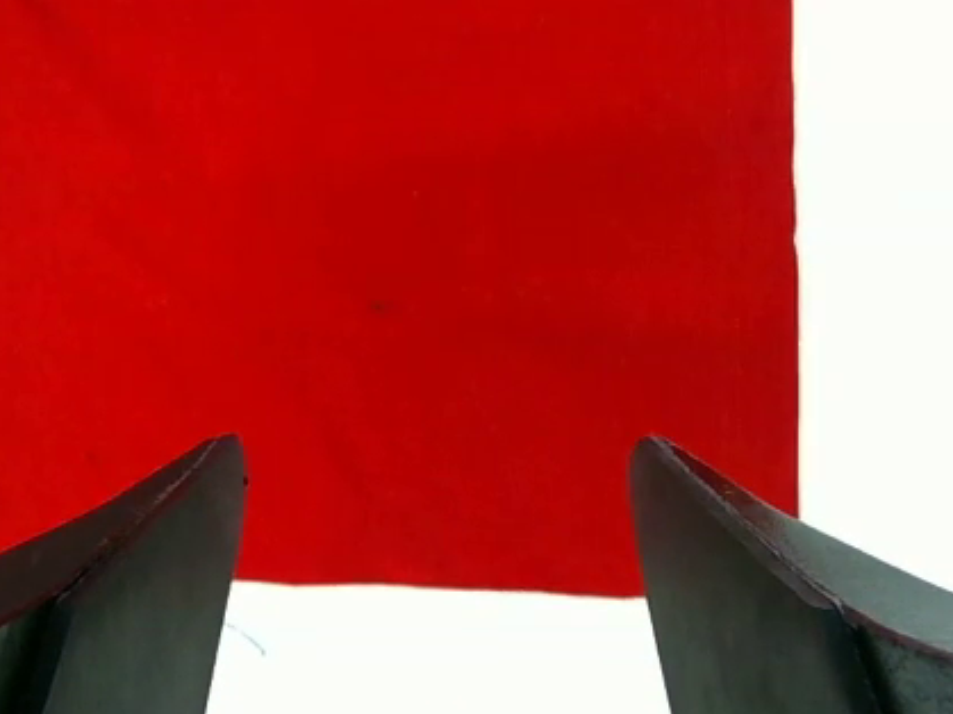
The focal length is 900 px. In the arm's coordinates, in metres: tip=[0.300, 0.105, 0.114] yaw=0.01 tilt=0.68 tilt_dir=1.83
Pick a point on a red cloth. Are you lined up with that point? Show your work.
Red cloth: at (337, 126)
Going straight down, the gripper lands at: (512, 336)
Offset right in the picture ≈ -0.047 m
Offset up in the picture ≈ 0.056 m
Picture right, in the arm's axes = (cos(yaw), sin(yaw)) = (cos(0.01), sin(0.01)) = (1.000, 0.010)
Picture up, in the arm's axes = (-sin(yaw), cos(yaw)) = (-0.010, 1.000)
Move = offset right × picture right + offset up × picture up = -0.047 × (1.000, 0.010) + 0.056 × (-0.010, 1.000) = (-0.048, 0.056) m
Goal = tip + move = (0.300, 0.105) + (-0.048, 0.056) = (0.252, 0.161) m
Distance to move = √((-0.048)² + 0.056²) = 0.074 m
Lined up (within 0.02 m)? 0.074 ≥ 0.02, so no
